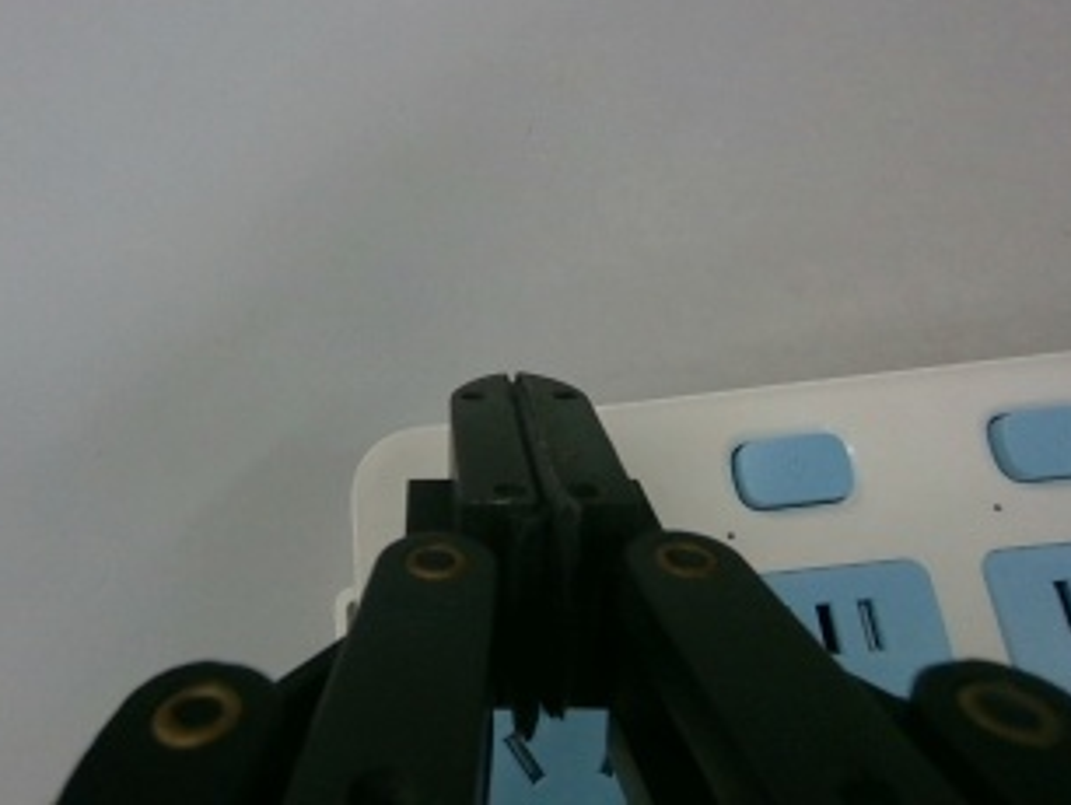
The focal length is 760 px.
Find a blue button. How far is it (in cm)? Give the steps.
Location: (1055, 442)
Opposite edges: (1053, 406), (1060, 476)
Span in pixels = √((1060 − 1053)² + (476 − 406)²) = 70 px
Actual span ≈ 1.2 cm
Distance from the camera = focal length × actual span ÷ span in pixels = 760 × 1.2 ÷ 70 = 13.0 cm
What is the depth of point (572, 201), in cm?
18.5
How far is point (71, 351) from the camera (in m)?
0.184
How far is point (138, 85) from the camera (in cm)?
21.0
